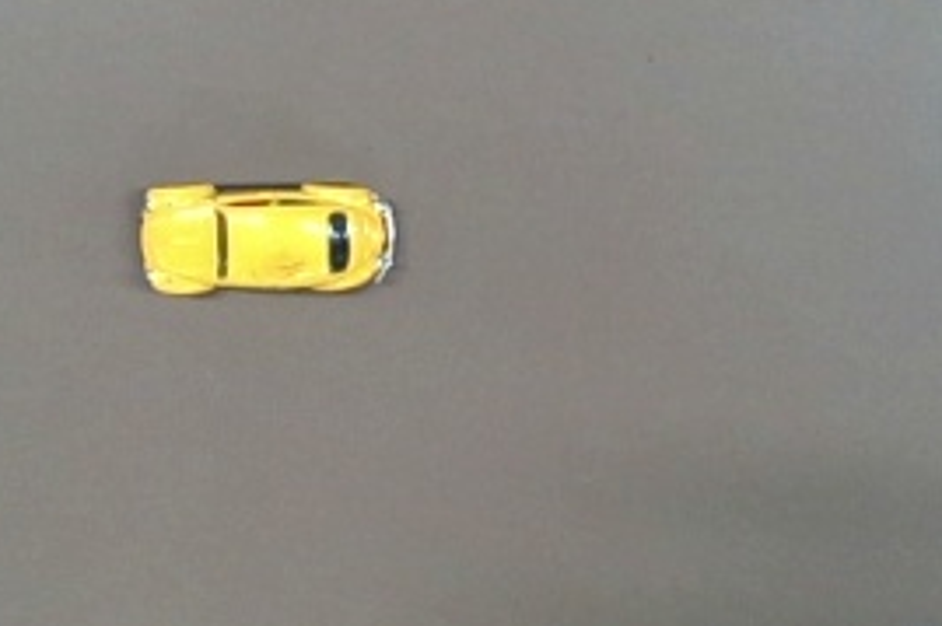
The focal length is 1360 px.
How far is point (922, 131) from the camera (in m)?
0.59
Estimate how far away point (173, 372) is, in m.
0.62
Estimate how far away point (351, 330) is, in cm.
61.2
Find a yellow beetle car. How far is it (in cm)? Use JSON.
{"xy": [320, 239], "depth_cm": 57.1}
